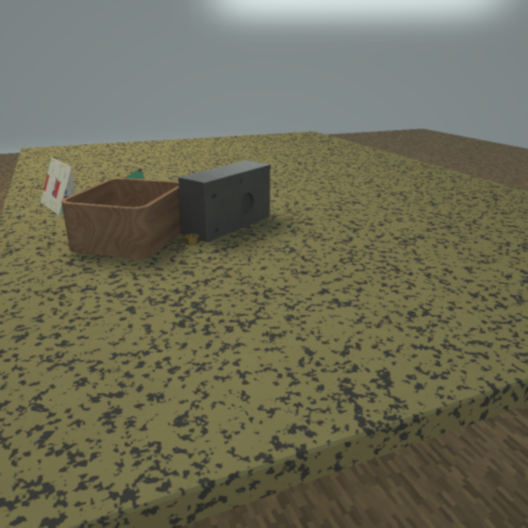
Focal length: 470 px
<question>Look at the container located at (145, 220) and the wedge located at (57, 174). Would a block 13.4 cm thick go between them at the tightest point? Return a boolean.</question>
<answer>False</answer>
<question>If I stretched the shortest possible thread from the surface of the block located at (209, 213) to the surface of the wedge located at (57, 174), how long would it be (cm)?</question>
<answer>Approx. 22.8 cm</answer>
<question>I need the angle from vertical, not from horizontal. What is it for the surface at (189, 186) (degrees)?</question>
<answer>Approx. 0°</answer>
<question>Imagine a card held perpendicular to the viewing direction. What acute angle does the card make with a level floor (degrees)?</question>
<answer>Approx. 66°</answer>
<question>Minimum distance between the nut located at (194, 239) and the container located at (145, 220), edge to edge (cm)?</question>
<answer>Approx. 2.3 cm</answer>
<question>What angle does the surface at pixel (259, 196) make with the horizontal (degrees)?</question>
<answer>Approx. 90°</answer>
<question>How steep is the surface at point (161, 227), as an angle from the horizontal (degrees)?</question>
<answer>Approx. 90°</answer>
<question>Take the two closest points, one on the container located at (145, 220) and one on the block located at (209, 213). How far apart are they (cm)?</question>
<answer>Approx. 0.6 cm</answer>
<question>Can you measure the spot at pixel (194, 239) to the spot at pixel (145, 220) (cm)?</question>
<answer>Approx. 8.3 cm</answer>
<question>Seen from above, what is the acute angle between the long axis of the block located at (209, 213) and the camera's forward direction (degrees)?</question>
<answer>Approx. 37°</answer>
